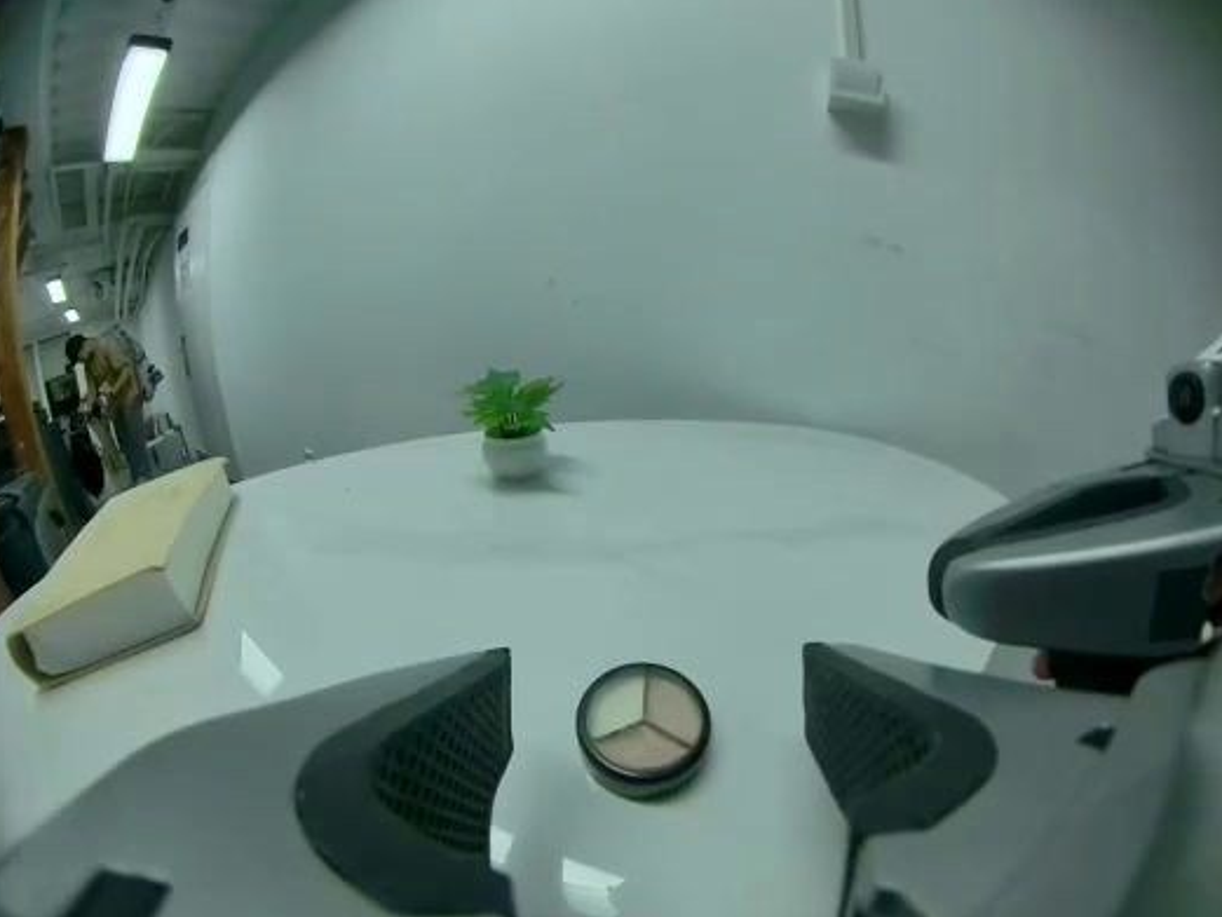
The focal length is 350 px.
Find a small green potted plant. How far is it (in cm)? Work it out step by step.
Pixel: (507, 409)
Edge pixels: (470, 418), (544, 431)
Span in the image = sqrt((544 - 470)^2 + (431 - 418)^2) = 75 px
Actual span ≈ 6.9 cm
Depth = focal length * actual span / span in the image = 350 * 6.9 / 75 = 32.2 cm
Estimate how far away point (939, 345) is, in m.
0.497
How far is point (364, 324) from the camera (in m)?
0.806
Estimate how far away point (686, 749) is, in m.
0.098
